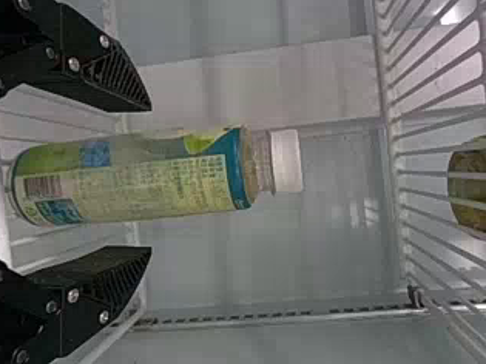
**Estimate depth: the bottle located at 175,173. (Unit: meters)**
Around 0.194 m.

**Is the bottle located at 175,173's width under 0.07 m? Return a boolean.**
true

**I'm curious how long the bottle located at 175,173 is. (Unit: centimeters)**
around 17.7 cm

